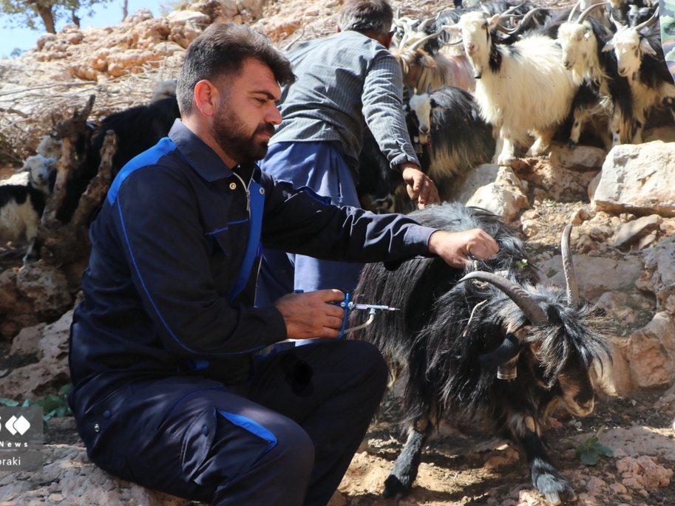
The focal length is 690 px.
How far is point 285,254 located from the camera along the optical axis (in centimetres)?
347

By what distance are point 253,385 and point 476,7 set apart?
782 centimetres

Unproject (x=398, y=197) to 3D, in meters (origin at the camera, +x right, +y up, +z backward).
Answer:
(0.55, 0.49, -6.10)

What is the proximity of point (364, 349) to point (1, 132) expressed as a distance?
647cm

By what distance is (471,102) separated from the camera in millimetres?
6793

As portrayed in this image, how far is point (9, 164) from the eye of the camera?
9041 millimetres

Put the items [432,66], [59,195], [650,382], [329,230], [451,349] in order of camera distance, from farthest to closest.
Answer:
[432,66], [59,195], [650,382], [451,349], [329,230]

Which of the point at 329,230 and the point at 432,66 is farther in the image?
the point at 432,66

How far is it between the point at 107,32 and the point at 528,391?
13454 millimetres

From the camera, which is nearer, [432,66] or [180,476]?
[180,476]

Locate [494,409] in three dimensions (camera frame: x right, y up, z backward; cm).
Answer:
(74, -74, -322)

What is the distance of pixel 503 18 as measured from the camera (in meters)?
8.36

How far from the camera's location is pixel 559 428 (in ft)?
12.0

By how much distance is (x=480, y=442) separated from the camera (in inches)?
143

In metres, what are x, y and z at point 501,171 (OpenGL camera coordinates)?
(1.43, 0.71, -5.96)

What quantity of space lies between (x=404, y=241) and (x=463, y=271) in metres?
0.79

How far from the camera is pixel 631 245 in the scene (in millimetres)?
4820

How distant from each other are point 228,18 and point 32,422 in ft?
44.0

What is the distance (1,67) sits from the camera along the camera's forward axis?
1224cm

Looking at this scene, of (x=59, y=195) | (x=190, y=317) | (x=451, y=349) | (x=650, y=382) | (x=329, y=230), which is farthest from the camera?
(x=59, y=195)

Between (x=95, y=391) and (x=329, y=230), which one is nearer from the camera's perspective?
(x=95, y=391)

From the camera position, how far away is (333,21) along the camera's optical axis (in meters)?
11.0

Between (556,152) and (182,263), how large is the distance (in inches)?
196
